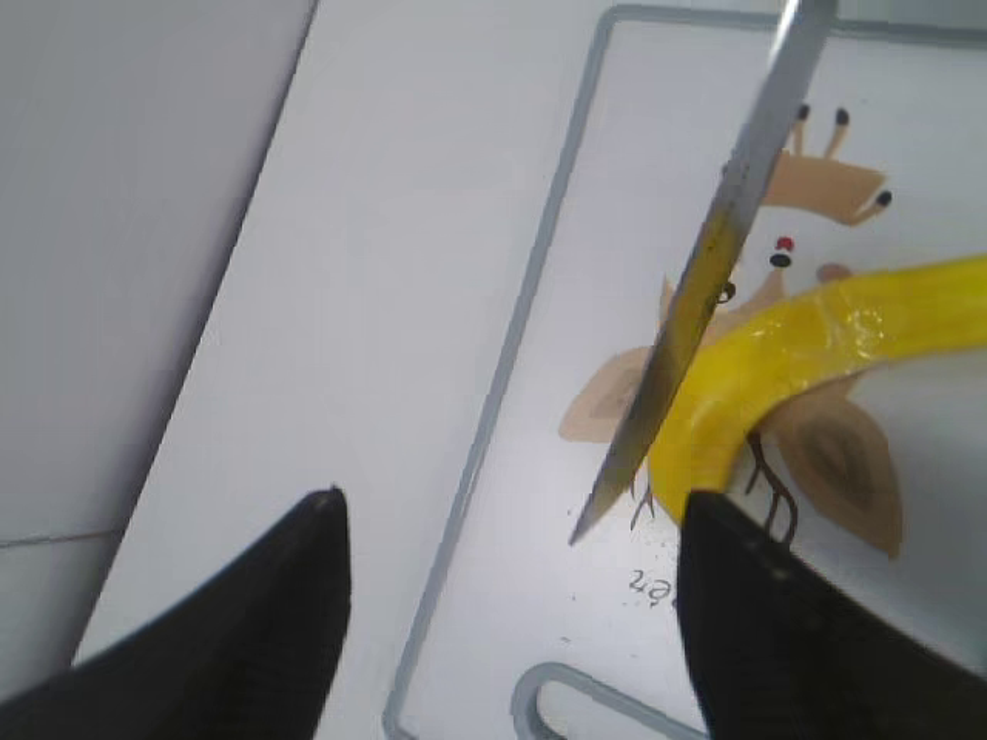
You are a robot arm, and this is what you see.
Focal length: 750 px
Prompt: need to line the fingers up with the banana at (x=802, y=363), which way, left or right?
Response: Right.

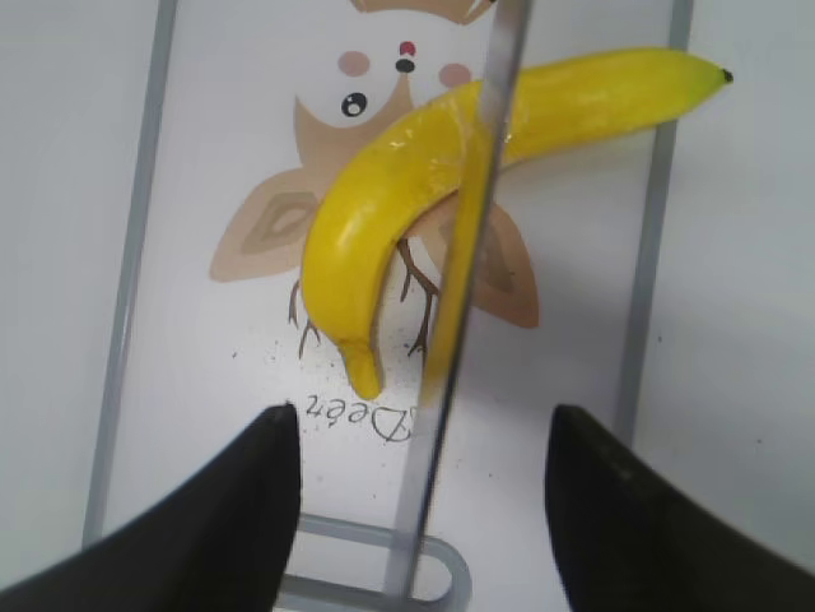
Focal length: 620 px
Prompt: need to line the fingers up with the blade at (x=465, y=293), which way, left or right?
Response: Right.

